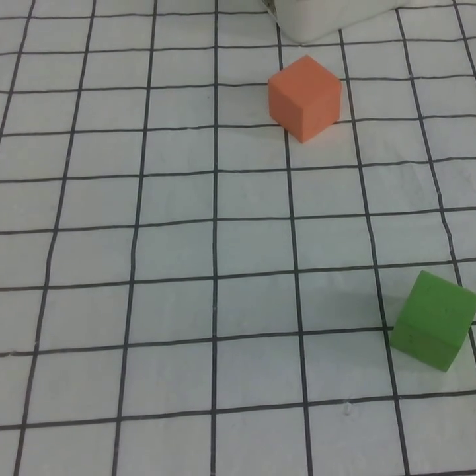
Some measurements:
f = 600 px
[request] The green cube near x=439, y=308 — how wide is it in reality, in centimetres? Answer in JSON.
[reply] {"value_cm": 3.5}
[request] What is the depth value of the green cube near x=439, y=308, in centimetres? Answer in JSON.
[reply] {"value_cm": 31.0}
